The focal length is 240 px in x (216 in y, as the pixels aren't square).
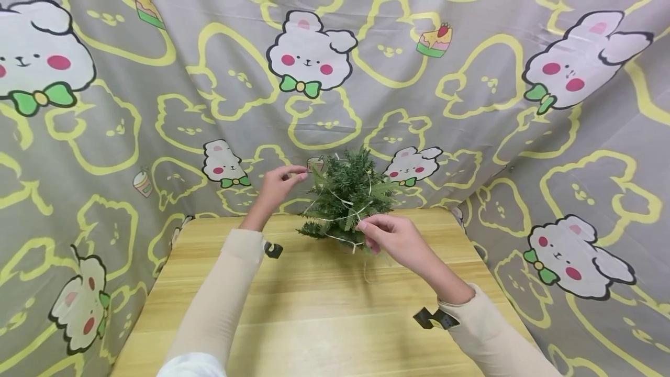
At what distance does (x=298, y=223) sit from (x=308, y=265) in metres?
0.197

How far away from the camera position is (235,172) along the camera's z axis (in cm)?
76.2

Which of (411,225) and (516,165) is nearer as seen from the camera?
(411,225)

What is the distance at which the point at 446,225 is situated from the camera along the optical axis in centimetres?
88.9

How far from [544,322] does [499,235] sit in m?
0.243

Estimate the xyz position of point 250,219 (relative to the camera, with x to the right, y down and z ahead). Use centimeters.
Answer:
(-16.2, 6.4, 46.8)

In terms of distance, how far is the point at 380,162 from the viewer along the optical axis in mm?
791

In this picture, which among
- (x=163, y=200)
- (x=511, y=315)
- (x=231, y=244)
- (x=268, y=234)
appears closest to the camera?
(x=231, y=244)

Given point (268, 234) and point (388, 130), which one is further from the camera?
point (268, 234)

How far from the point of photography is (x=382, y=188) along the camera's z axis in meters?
0.621

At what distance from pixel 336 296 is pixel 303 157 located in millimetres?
463

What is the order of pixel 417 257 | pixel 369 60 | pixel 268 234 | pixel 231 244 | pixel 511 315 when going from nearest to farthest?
pixel 417 257
pixel 231 244
pixel 369 60
pixel 511 315
pixel 268 234

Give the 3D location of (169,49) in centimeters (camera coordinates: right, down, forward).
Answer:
(-35.2, -33.0, 51.8)

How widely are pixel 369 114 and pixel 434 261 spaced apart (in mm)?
470

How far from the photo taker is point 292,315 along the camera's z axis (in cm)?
62.6

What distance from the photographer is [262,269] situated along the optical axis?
0.733 m

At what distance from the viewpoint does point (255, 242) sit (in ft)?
1.465

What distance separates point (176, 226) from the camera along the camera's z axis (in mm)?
815

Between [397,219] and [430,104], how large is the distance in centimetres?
46.2

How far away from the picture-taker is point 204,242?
812 millimetres

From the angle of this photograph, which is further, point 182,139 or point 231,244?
point 182,139

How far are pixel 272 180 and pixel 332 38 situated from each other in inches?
14.68

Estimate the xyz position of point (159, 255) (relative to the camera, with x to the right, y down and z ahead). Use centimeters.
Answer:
(-52.1, 21.7, 72.2)
